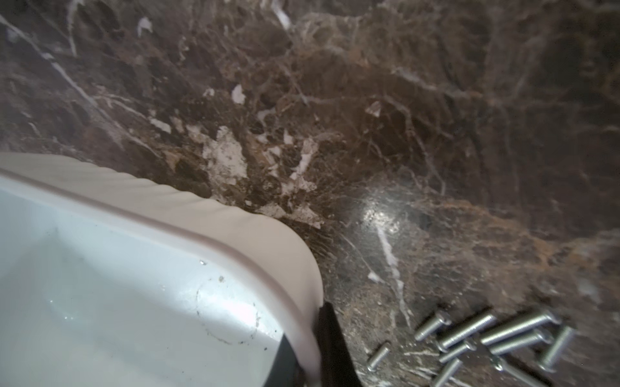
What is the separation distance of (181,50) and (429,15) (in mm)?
118

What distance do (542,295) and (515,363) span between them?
0.195ft

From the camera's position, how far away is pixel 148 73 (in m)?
0.129

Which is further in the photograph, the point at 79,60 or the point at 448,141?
the point at 79,60

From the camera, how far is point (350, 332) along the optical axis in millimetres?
181

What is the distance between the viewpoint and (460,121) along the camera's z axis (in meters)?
0.090

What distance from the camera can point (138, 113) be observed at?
0.146 m

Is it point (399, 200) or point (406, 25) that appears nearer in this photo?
point (406, 25)

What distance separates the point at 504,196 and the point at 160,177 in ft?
0.707

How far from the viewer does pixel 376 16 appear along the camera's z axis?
0.275 ft

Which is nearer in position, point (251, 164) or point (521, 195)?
point (521, 195)

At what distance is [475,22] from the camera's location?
7.6 centimetres

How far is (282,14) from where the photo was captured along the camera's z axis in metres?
0.094

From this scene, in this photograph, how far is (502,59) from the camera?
0.078 meters

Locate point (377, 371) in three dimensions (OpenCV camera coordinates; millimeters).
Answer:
(63, 148, 195)

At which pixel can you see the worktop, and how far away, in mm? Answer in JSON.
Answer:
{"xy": [402, 100], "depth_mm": 94}

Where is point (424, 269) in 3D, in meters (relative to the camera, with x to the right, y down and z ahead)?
(0.070, 0.041, 0.129)

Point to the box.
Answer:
[134, 268]

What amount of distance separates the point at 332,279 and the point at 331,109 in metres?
0.110
